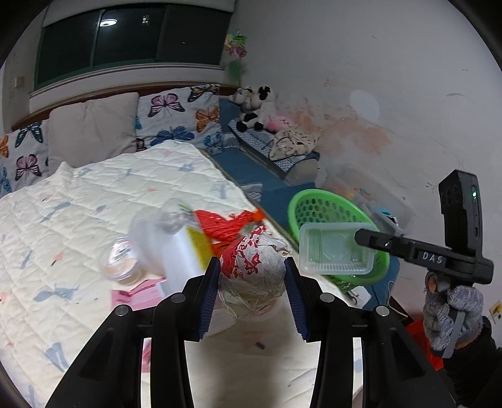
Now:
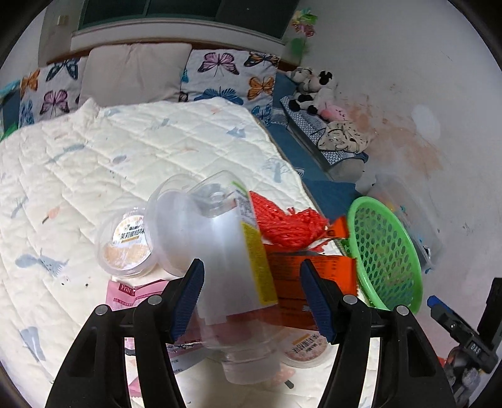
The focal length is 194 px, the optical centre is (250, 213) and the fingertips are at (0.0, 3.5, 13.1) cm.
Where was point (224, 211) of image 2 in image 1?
[181, 227]
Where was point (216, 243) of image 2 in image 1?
[177, 250]
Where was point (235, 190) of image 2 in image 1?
[181, 210]
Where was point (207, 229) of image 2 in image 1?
[171, 242]
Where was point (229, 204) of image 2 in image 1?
[182, 222]
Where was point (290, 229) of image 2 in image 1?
[229, 228]
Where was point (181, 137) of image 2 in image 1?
[144, 182]
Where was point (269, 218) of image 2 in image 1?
[212, 225]
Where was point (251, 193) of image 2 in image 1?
[198, 211]
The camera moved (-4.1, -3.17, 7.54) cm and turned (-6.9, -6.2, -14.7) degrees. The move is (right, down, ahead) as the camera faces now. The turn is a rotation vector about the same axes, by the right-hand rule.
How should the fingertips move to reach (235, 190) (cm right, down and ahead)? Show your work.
Match in image 1: (181, 210)
Lens distortion: too large to triangulate
Estimated depth: about 15.2 cm
Right of the camera = (x - centre x) * depth / focal length = (235 - 250) * 15.2 / 194 = -1.2 cm
Down from the camera = (y - centre y) * depth / focal length = (190 - 213) * 15.2 / 194 = -1.8 cm
From the fingertips = (right, down, depth) - fingertips = (-1.2, -1.8, 15.2) - (0.0, 3.5, 13.1) = (-1.2, -5.3, 2.1) cm
Between the fingers? no
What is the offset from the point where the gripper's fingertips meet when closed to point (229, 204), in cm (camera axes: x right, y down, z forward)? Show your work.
Match in image 1: (182, 222)
Lens distortion: too large to triangulate
Estimated depth: about 14.4 cm
Right of the camera = (x - centre x) * depth / focal length = (229 - 250) * 14.4 / 194 = -1.6 cm
Down from the camera = (y - centre y) * depth / focal length = (204 - 213) * 14.4 / 194 = -0.7 cm
From the fingertips = (right, down, depth) - fingertips = (-1.6, -0.7, 14.4) - (0.0, 3.5, 13.1) = (-1.6, -4.2, 1.3) cm
Between the fingers? no
